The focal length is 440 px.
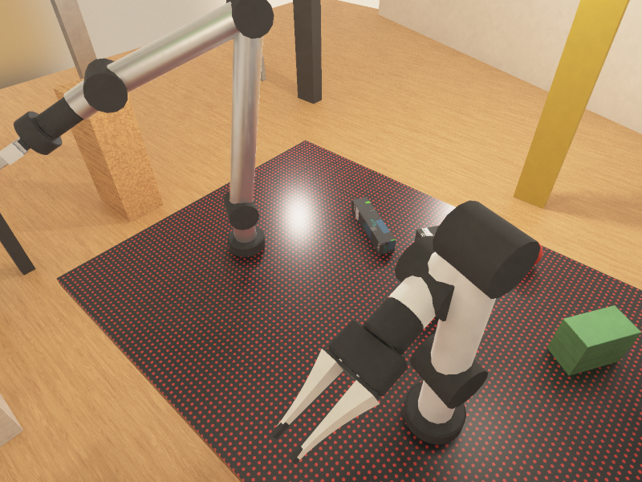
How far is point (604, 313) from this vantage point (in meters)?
0.870

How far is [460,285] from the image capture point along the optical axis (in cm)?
55.0

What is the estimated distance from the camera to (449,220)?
52.7cm

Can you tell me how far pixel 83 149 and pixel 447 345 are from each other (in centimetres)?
251.4

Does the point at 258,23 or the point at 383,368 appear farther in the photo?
the point at 258,23

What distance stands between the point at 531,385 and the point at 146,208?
238.1 cm

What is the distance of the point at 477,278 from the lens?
50.1cm

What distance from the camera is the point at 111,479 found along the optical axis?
156.9cm

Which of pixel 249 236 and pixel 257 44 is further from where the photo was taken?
pixel 249 236

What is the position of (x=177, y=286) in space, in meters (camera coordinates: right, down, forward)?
(-0.347, 0.110, 1.072)

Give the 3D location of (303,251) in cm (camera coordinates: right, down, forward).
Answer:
(-4.5, 2.8, 115.7)

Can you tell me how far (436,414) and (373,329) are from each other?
0.287 metres

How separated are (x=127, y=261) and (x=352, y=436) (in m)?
0.718

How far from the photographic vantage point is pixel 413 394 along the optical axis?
81.8 centimetres

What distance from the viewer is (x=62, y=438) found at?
66.23 inches

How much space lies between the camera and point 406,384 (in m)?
0.871

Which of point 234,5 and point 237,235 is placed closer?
point 234,5

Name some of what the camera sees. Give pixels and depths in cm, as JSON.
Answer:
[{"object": "box", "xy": [592, 340], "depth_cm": 82.5}]
